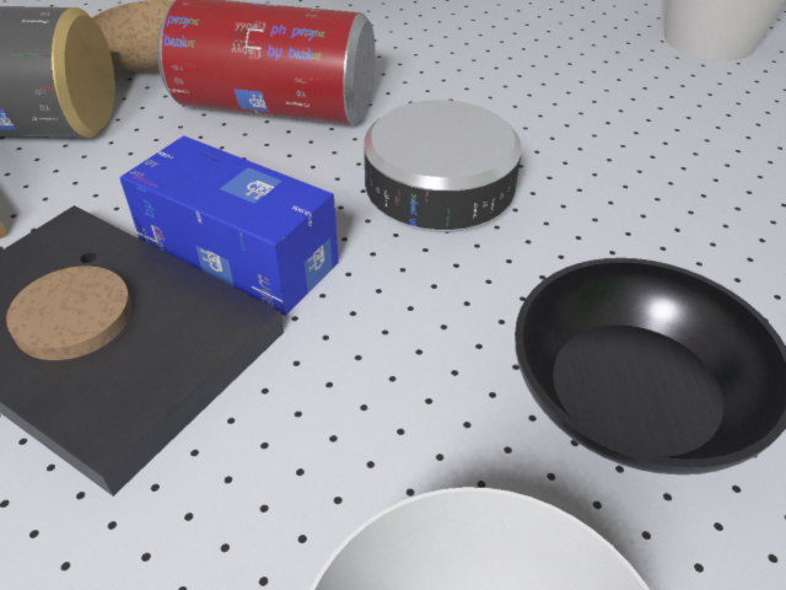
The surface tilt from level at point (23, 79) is 68 degrees.
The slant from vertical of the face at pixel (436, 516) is 1 degree.
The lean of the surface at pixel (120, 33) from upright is 47 degrees.
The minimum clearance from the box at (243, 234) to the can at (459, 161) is 4.1 cm.
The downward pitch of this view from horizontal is 45 degrees.
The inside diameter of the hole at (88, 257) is 0.8 cm.
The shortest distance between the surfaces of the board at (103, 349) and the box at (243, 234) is 0.5 cm.
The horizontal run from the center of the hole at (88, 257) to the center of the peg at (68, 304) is 3.9 cm.
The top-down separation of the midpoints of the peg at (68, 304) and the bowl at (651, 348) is 24.4 cm.
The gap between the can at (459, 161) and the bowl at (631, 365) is 6.8 cm.
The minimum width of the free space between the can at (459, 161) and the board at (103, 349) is 9.2 cm.
